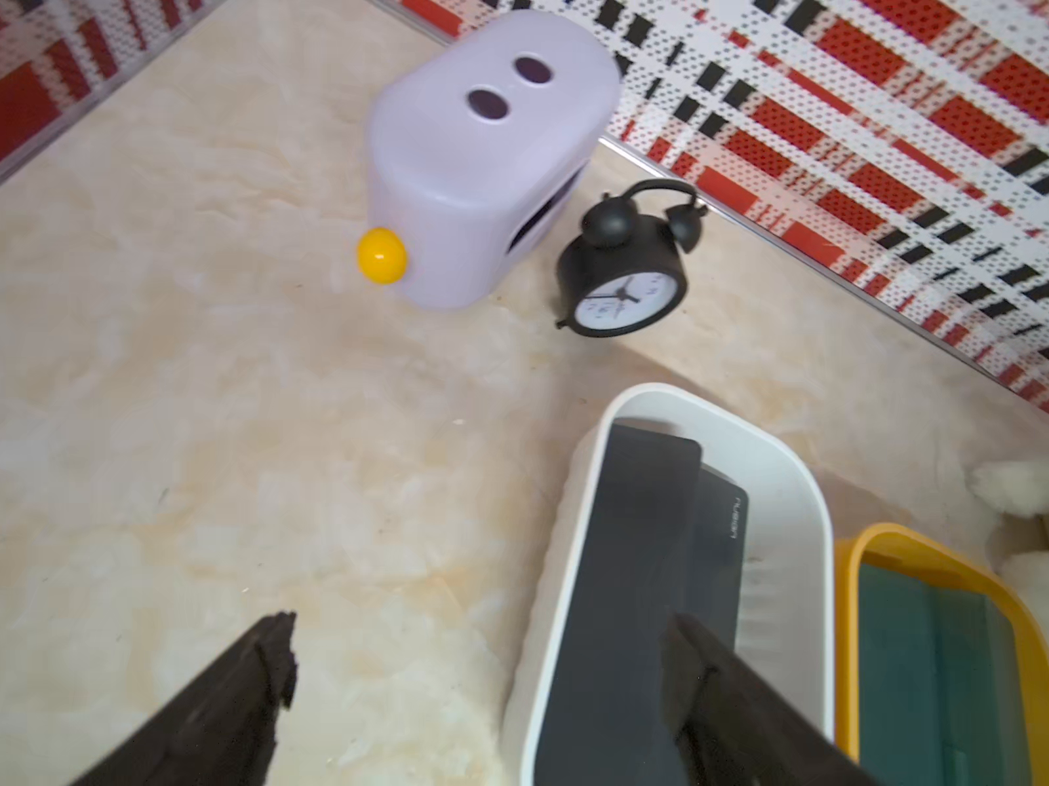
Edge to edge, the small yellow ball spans 2.8 cm.
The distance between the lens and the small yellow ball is 25.5 cm.
